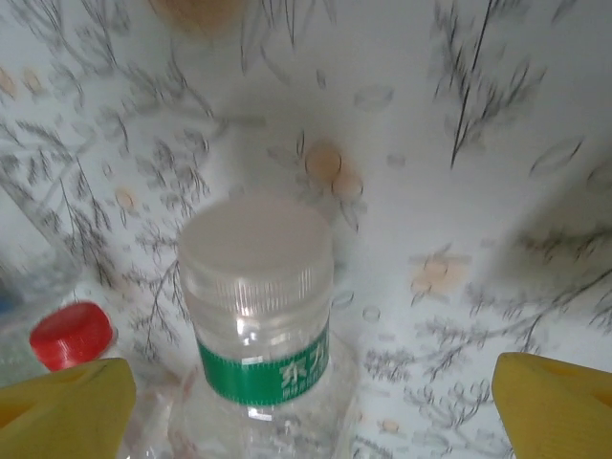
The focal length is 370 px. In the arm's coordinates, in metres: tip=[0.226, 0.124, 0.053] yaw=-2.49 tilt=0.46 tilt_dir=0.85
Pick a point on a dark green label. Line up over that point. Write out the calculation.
Dark green label: at (274, 382)
Spot straight below the gripper: (327, 347)
Gap right in the image ≈ -0.010 m
Gap up in the image ≈ -0.005 m
Image right, in the arm's axes = (cos(yaw), sin(yaw)) = (cos(-2.49), sin(-2.49)) = (-0.795, -0.606)
Image up, in the arm's axes = (-sin(yaw), cos(yaw)) = (0.606, -0.795)
Move = gap right * image right + gap up * image up = -0.010 * (-0.795, -0.606) + (-0.005) * (0.606, -0.795) = (0.005, 0.010) m
Goal = tip + move = (0.226, 0.124) + (0.005, 0.010) = (0.231, 0.134) m
Distance to move = sqrt(0.005^2 + 0.010^2) = 0.011 m
Lined up already (within 0.02 m)? 0.011 < 0.02, so yes
